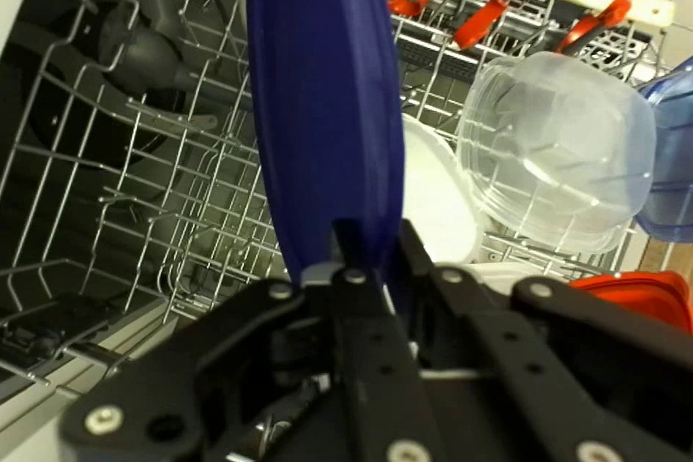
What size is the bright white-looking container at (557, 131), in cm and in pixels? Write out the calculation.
True span ≈ 15.4 cm
Opposite edges: (516, 229), (594, 69)
Span in pixels = sqrt((594 - 516)^2 + (229 - 69)^2) = 178 px
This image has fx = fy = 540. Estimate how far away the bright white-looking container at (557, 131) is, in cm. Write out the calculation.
Distance from the camera = focal length * true span / span in pixels = 540 * 15.4 / 178 = 46.7 cm
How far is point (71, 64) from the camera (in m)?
0.425
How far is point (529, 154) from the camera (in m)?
0.453
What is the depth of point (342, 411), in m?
0.088
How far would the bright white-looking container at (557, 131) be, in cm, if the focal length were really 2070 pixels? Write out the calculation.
Distance from the camera = focal length * true span / span in pixels = 2070 * 15.4 / 178 = 179.1 cm
